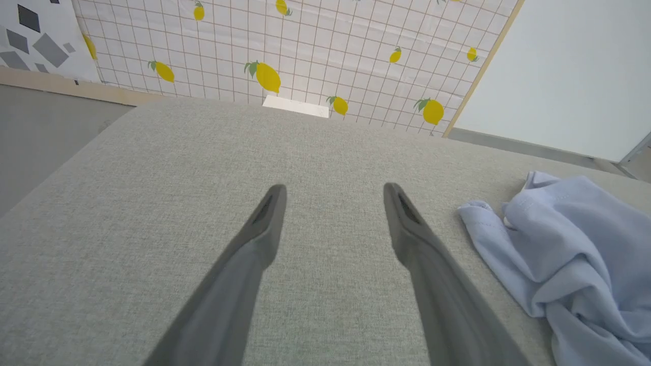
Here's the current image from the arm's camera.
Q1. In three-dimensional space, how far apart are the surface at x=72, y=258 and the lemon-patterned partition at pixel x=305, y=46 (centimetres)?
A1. 70.8cm.

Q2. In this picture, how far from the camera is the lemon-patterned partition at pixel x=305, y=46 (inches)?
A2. 28.1in.

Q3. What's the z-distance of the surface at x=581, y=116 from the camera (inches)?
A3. 40.2in.

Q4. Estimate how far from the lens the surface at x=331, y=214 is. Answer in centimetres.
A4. 21.8cm.

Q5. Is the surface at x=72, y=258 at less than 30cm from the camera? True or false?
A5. True.

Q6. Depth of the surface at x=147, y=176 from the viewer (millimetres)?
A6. 219mm.

